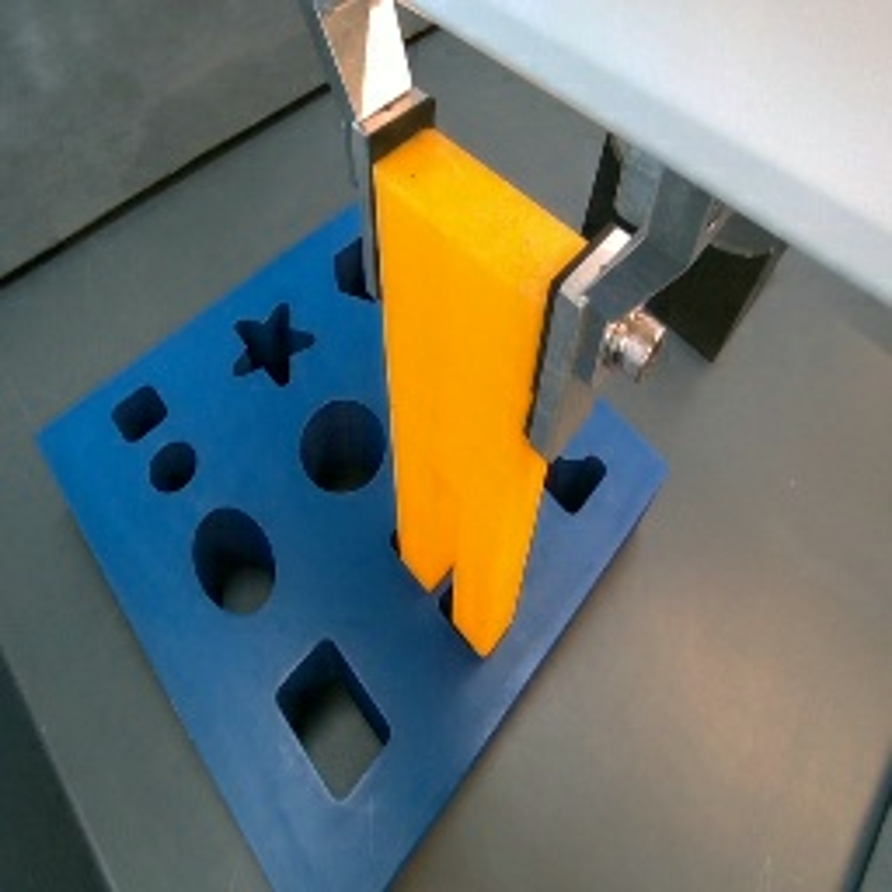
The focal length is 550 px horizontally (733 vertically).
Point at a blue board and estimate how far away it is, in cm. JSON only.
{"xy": [249, 451], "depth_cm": 26.4}
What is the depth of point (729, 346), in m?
0.381
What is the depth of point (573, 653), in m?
0.281
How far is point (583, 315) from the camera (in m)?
0.104
